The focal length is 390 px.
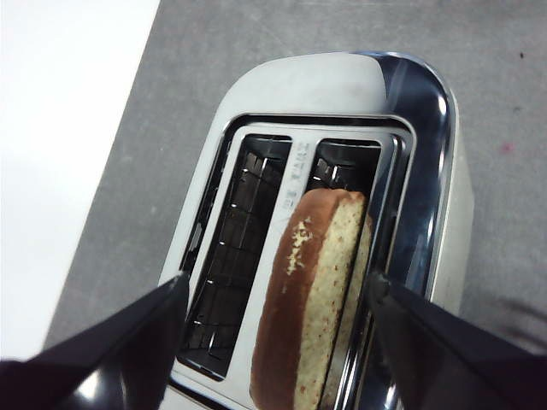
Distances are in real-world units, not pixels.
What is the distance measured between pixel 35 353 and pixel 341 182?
0.539 meters

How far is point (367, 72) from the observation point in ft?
0.711

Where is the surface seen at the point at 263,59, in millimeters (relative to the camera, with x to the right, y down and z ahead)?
(-21, -191, 507)

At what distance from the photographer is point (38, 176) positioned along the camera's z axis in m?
0.521

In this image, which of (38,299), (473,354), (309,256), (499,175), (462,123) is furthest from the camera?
(38,299)

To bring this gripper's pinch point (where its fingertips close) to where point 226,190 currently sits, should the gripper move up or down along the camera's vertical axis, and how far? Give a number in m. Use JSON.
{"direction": "up", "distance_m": 0.037}

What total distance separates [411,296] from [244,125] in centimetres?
17.4

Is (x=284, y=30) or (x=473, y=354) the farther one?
(x=284, y=30)

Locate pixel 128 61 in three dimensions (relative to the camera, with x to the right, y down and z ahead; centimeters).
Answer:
(-23.9, -22.8, 61.8)

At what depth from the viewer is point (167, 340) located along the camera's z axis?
4.27 inches

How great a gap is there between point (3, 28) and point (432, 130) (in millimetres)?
522

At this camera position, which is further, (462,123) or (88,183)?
(88,183)

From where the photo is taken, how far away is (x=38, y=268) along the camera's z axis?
532 millimetres

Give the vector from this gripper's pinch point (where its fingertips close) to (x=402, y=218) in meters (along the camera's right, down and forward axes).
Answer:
(0.058, -0.021, 0.052)

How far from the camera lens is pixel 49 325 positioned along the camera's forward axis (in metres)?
0.555

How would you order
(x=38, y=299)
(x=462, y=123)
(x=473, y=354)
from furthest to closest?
(x=38, y=299) > (x=462, y=123) > (x=473, y=354)

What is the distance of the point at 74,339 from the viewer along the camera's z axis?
3.44 inches

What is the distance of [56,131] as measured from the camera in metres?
0.536

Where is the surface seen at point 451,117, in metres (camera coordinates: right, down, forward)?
(0.085, -0.044, 0.193)

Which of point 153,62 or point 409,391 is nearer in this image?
point 409,391

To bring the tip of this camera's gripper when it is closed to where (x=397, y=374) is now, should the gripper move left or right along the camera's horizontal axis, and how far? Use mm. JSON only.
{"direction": "right", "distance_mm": 33}

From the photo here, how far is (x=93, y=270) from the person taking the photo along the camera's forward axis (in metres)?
0.549

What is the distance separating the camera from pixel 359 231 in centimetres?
18.1

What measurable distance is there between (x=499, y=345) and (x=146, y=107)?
59.4 centimetres

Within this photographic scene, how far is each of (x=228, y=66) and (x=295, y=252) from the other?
0.443m

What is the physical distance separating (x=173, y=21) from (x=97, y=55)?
0.131 meters

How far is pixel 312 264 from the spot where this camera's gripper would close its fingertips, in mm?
21
